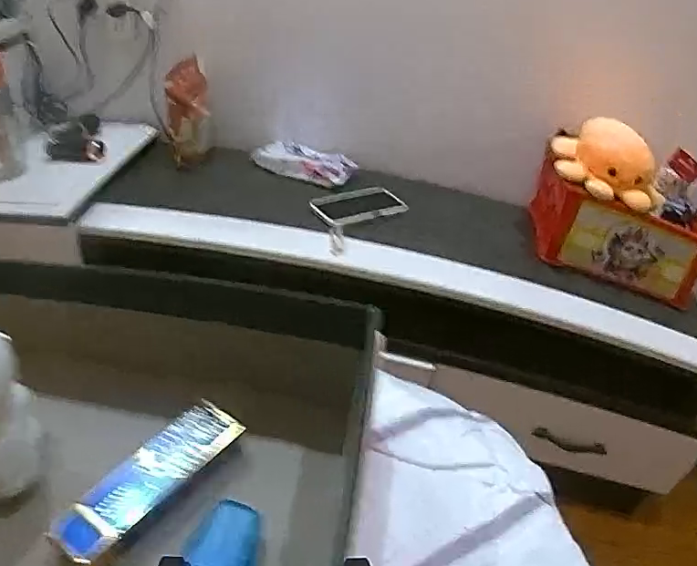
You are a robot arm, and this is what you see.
Question: Tell which is farther away: point (547, 14) or point (370, 452).
Answer: Point (547, 14)

Question: Guess how far point (417, 319) is from the lens.
Answer: 908 mm

Question: Please report the distance between the lens and point (192, 463).
Answer: 183 mm

